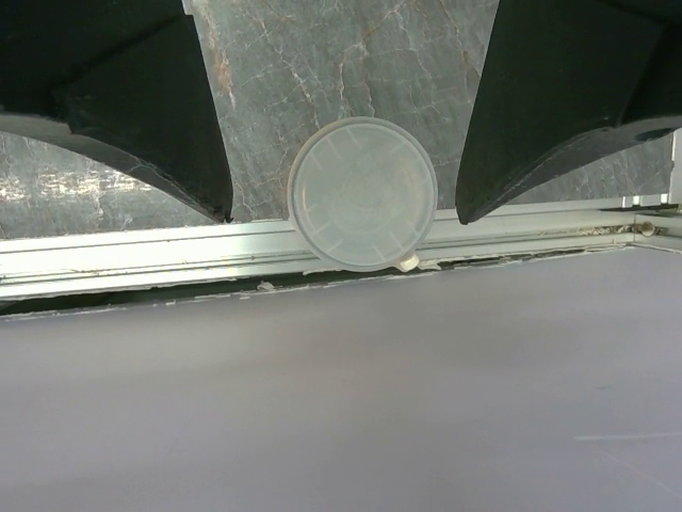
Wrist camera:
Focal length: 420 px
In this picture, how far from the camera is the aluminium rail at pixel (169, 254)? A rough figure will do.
14 inches
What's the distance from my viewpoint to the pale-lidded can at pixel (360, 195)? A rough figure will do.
7 inches
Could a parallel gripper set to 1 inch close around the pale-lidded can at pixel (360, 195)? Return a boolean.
false
